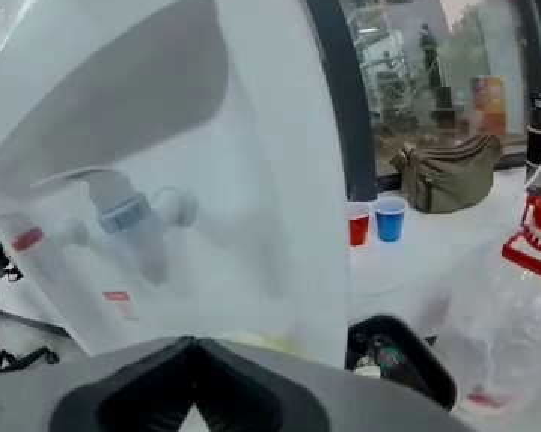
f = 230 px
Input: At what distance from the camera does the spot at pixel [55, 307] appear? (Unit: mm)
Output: 163 mm.
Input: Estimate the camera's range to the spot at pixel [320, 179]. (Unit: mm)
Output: 94 mm.
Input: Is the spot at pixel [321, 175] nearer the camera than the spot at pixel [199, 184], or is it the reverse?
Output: The spot at pixel [321, 175].
